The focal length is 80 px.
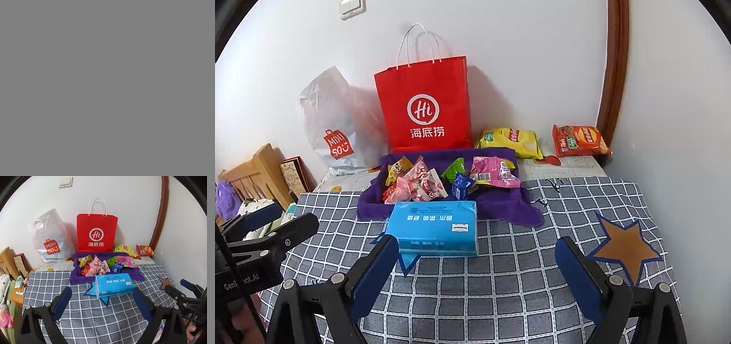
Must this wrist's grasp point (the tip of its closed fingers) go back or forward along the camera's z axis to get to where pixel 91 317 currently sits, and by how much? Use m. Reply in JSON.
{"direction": "forward", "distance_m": 0.114}

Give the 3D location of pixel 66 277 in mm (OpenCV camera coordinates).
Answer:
(-177, 59, 365)

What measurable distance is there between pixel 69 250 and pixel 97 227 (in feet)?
0.708

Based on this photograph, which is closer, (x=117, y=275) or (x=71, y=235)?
(x=117, y=275)

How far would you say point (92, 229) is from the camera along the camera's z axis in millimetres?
414

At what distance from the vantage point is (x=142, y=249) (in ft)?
2.063

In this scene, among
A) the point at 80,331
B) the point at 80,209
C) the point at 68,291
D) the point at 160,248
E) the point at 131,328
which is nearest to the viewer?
the point at 68,291

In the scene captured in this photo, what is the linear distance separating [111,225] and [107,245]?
0.435 ft

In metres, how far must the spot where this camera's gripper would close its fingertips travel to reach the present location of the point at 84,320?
0.198

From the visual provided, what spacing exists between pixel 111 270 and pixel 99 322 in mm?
278

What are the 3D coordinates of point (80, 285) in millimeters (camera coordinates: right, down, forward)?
(-100, 92, 347)

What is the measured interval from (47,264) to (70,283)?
0.797 ft

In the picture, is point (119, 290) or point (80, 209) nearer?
point (119, 290)

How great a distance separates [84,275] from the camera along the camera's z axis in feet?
1.255

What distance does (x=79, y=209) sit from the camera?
0.399 metres

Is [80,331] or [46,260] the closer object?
[80,331]

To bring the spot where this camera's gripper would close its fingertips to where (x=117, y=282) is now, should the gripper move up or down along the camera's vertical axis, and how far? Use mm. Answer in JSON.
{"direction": "down", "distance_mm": 33}

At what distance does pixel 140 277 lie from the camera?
1.314ft

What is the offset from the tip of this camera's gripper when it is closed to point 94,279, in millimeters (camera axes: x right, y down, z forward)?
(-35, 30, 231)

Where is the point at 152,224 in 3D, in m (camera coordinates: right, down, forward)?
(0.463, -0.386, 0.556)

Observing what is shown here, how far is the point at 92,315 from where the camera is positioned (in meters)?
0.251

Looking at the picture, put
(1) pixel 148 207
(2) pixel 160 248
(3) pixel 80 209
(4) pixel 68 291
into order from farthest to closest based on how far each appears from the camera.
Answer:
(2) pixel 160 248 → (1) pixel 148 207 → (3) pixel 80 209 → (4) pixel 68 291

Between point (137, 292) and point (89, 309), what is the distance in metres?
0.239

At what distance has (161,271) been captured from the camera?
49.5 cm

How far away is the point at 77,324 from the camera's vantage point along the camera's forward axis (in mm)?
212

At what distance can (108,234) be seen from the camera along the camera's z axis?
44.8 centimetres

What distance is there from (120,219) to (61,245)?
438mm
